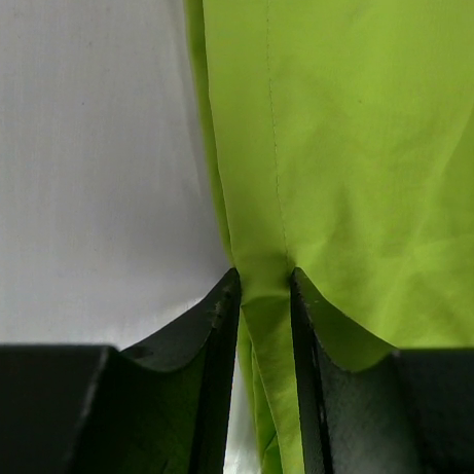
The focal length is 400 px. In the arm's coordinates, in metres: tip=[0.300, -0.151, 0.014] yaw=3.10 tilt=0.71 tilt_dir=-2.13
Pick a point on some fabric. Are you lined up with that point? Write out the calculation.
Fabric: pixel (400, 149)
Spot straight below the gripper: (256, 273)
Gap right in the picture ≈ 0.060 m
Gap up in the picture ≈ 0.045 m
Picture right, in the arm's axes = (cos(yaw), sin(yaw)) = (cos(3.10), sin(3.10)) = (-0.999, 0.042)
Picture up, in the arm's axes = (-sin(yaw), cos(yaw)) = (-0.042, -0.999)
Move = gap right * picture right + gap up * picture up = 0.060 * (-0.999, 0.042) + 0.045 * (-0.042, -0.999) = (-0.062, -0.042) m
Goal = tip + move = (0.300, -0.151) + (-0.062, -0.042) = (0.238, -0.193) m
Length of the move = sqrt((-0.062)^2 + (-0.042)^2) = 0.075 m
Lined up (within 0.02 m)? 0.075 >= 0.02, so no
